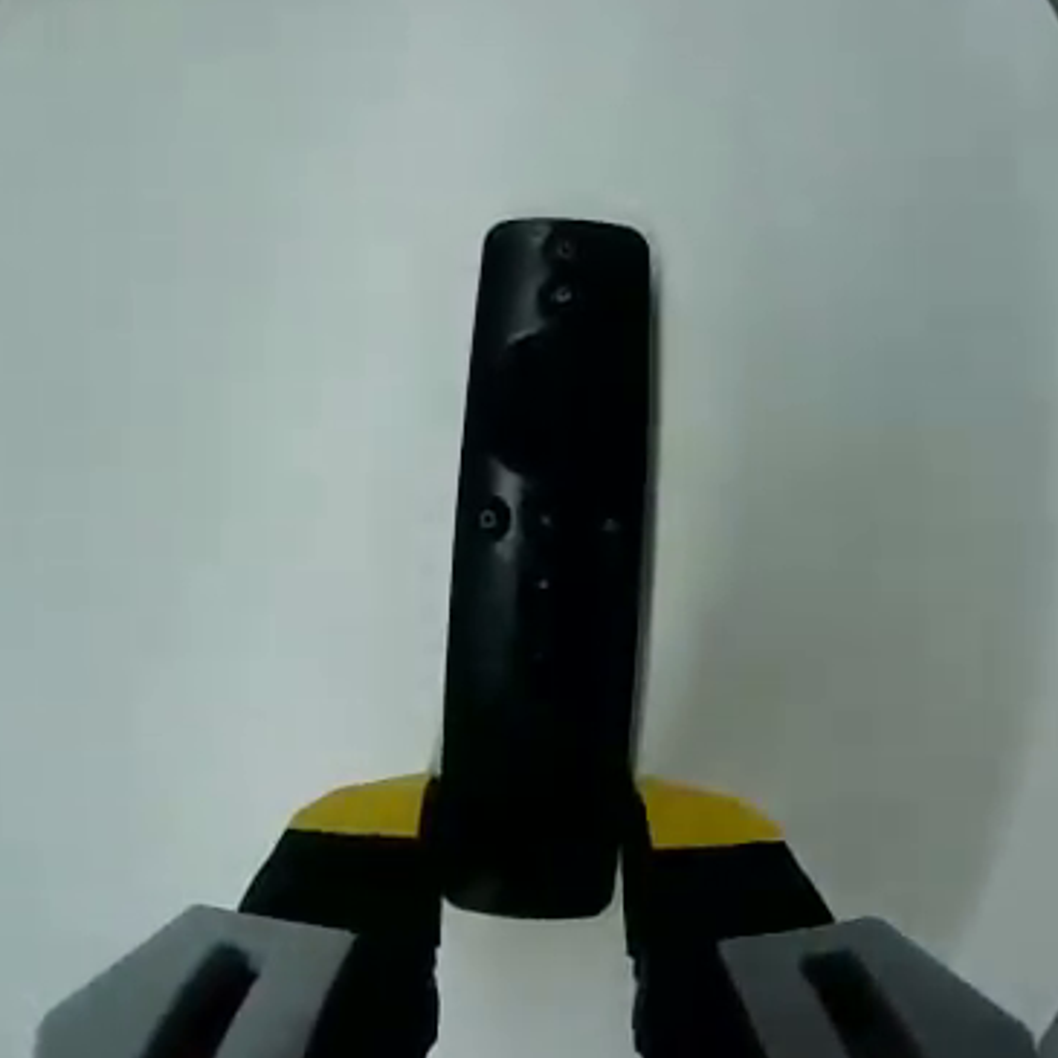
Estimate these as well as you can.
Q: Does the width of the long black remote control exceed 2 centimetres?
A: Yes.
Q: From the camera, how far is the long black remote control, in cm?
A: 10.3 centimetres.
